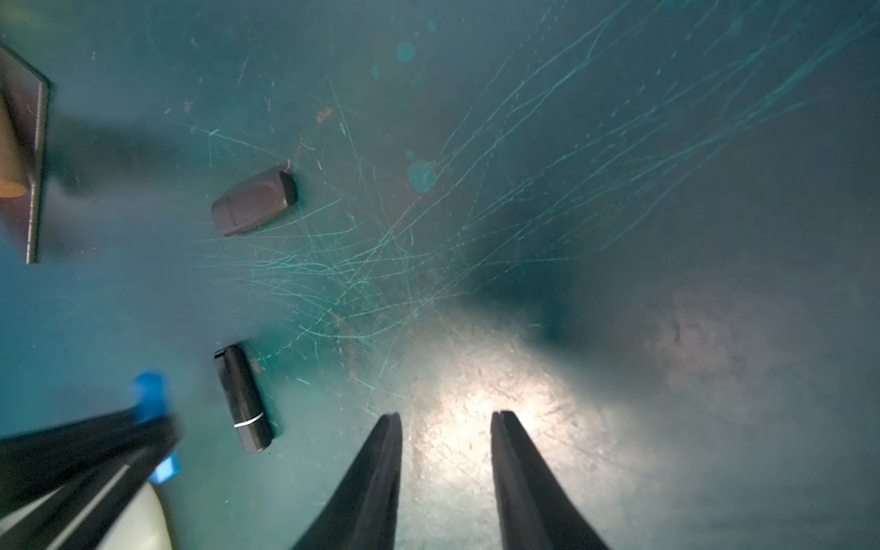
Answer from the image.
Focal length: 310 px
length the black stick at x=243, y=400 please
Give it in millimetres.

Approx. 58 millimetres

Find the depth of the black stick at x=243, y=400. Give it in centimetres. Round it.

Approx. 17 centimetres

